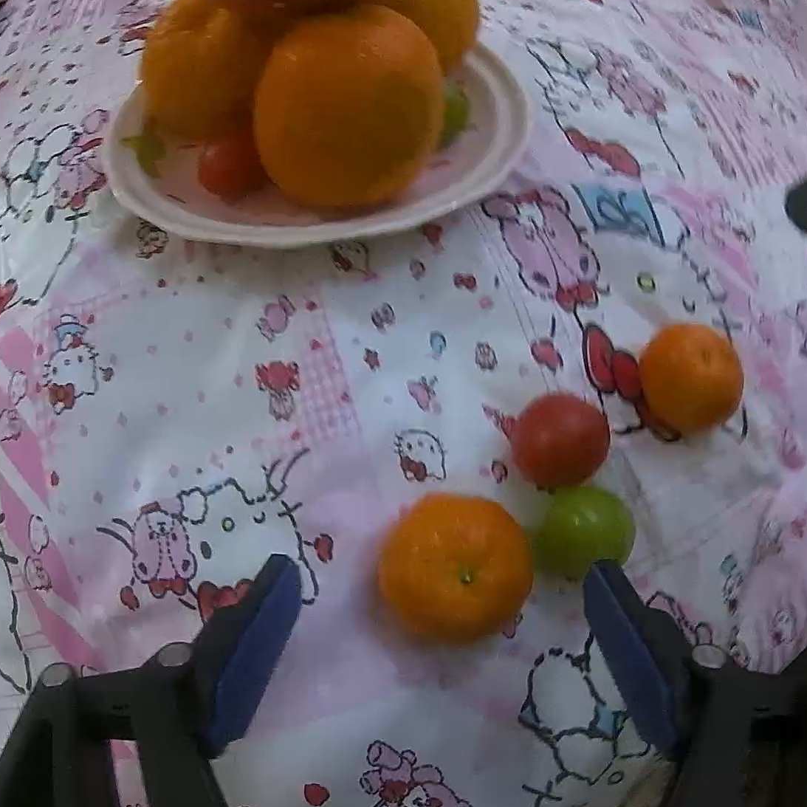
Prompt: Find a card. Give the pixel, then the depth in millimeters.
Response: This image doesn't seem to have a card in it.

Prompt: Locate a green fruit with one point.
Response: 586,532

Prompt: tape visible?
Response: No.

Prompt: How wide is the small mandarin near 455,567 where the fingers would close on it?
Response: 44 mm.

Prompt: At which pixel can you see the white plate, and how far away, in millimeters?
Response: 498,119, 174 mm

